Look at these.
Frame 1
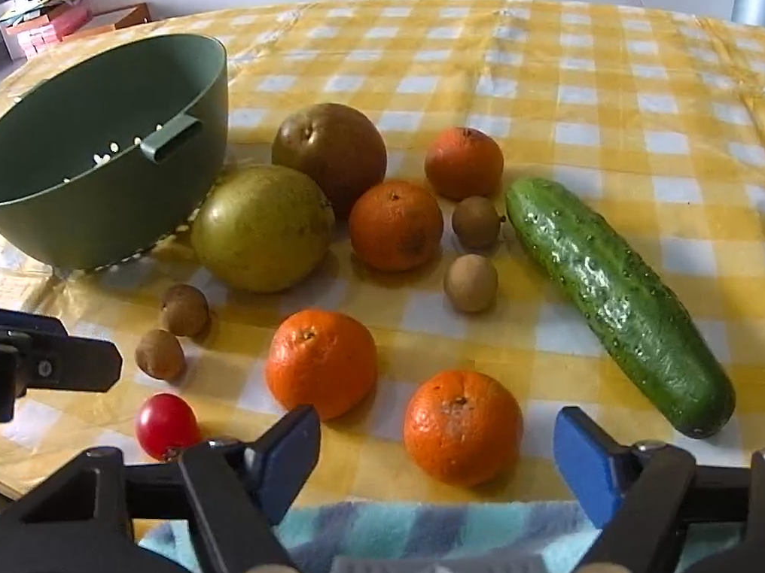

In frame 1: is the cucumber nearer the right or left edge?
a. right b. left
a.
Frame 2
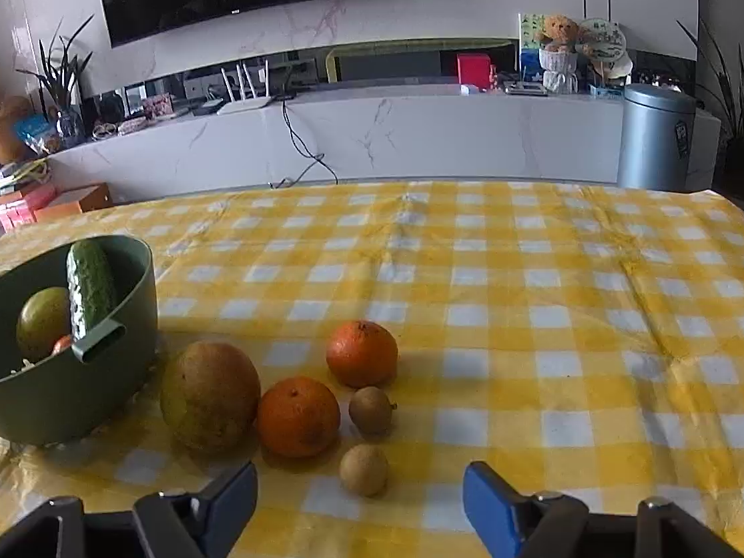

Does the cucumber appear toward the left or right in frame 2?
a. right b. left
b.
